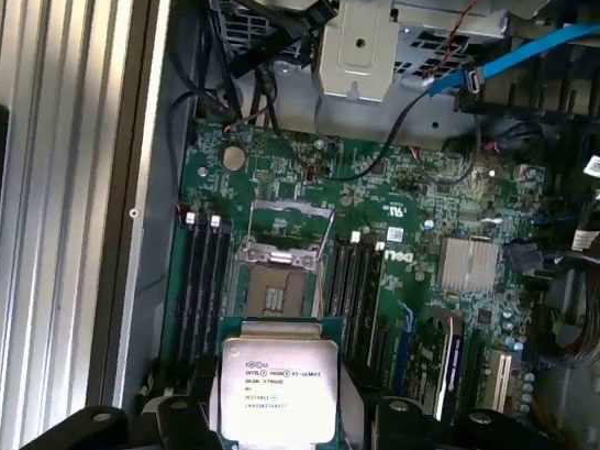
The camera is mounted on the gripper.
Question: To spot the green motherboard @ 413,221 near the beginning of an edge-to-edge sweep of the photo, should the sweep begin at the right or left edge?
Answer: right

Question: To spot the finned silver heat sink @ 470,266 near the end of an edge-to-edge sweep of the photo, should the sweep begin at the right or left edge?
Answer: left

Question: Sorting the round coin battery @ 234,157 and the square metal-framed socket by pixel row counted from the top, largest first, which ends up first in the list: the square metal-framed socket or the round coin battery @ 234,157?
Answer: the square metal-framed socket

